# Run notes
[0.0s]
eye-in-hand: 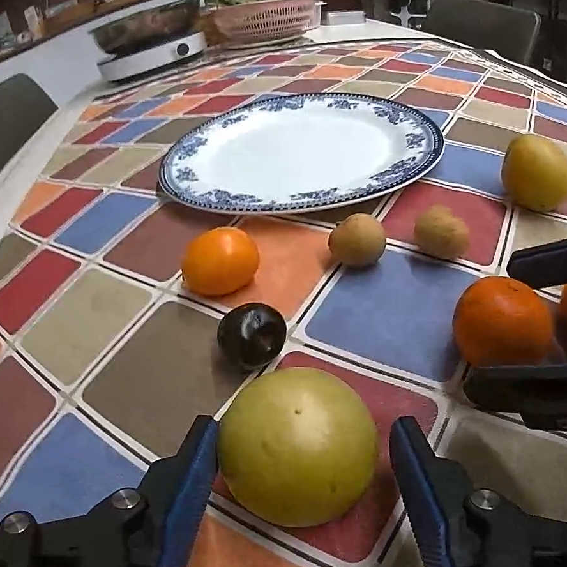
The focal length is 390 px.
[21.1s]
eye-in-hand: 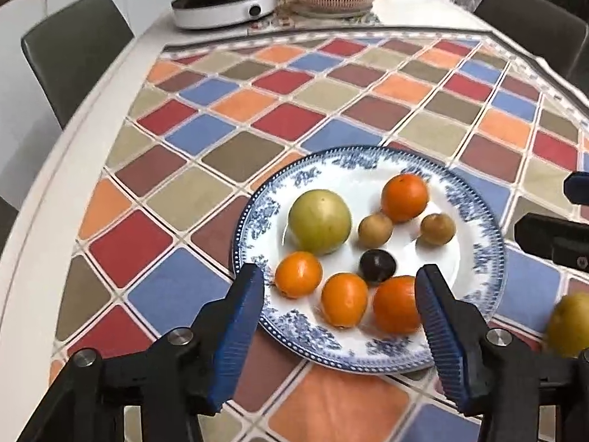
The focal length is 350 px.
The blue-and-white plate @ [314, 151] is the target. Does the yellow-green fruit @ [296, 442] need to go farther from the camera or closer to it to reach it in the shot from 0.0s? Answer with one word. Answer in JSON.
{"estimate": "farther"}

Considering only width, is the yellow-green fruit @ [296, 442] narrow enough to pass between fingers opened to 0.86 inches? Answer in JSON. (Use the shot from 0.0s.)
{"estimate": false}

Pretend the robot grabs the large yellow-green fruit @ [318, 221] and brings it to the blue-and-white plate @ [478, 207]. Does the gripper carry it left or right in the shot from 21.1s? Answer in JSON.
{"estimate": "right"}

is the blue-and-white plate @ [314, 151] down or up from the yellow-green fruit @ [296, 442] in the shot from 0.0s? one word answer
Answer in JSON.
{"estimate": "up"}

